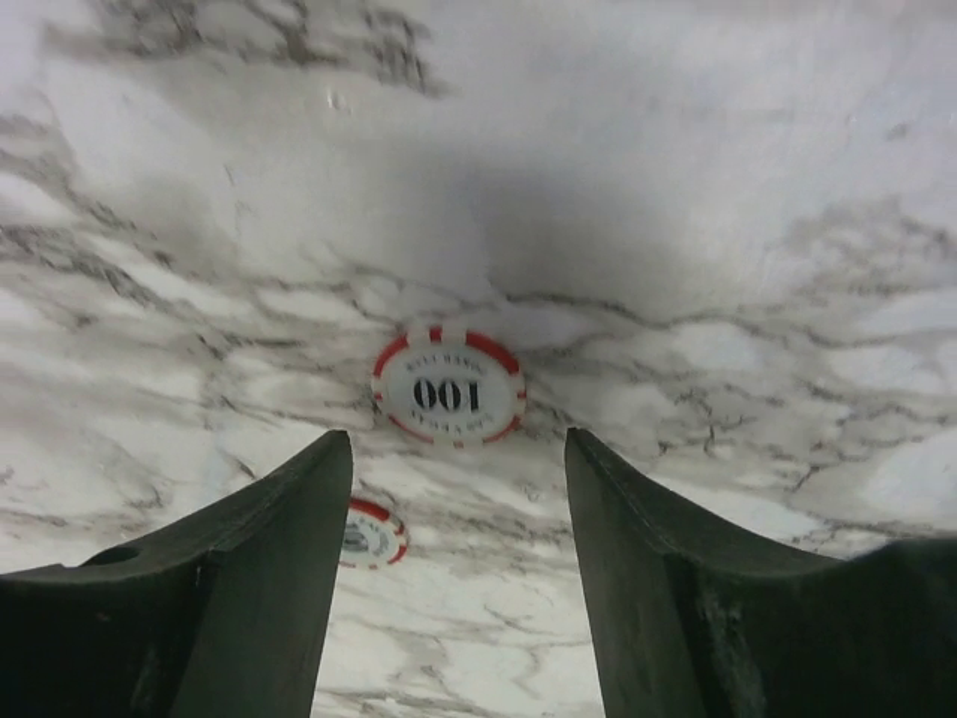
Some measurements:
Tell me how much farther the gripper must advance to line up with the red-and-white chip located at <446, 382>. About 0.5 in, forward only.
